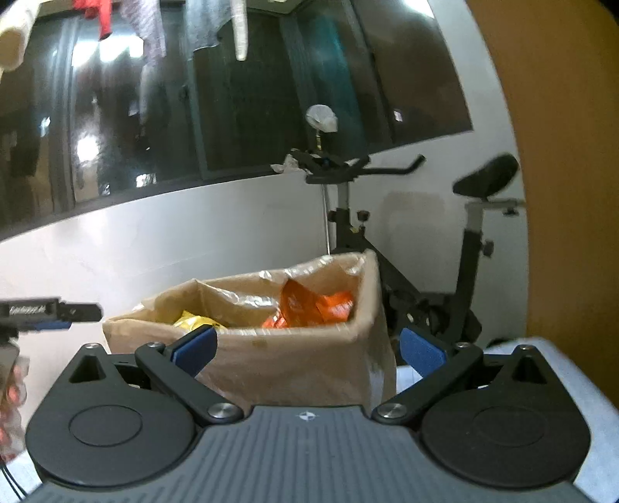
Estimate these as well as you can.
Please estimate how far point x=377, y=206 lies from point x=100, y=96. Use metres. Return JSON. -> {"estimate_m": 1.590}
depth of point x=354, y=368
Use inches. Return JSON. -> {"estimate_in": 6.7}
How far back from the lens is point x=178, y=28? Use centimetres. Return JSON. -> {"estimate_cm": 123.0}
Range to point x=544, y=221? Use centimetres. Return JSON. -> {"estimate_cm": 38.0}
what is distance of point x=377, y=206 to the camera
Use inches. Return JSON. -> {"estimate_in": 56.0}
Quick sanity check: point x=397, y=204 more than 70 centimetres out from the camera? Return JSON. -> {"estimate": true}
